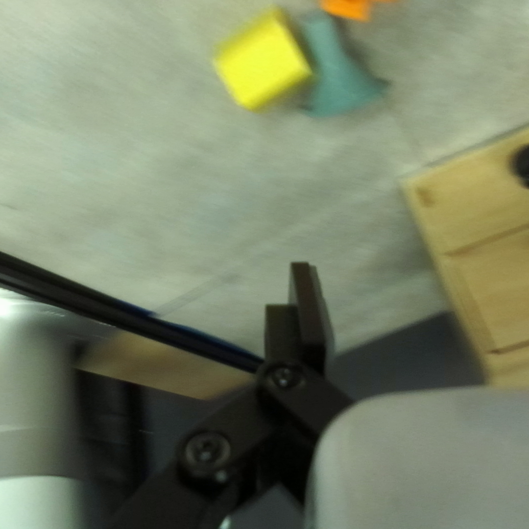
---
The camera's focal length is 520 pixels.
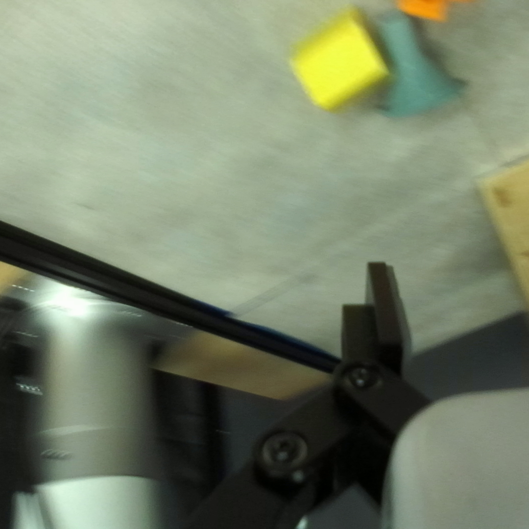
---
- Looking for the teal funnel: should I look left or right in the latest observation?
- right
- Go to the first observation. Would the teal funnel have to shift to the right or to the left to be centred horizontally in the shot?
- left
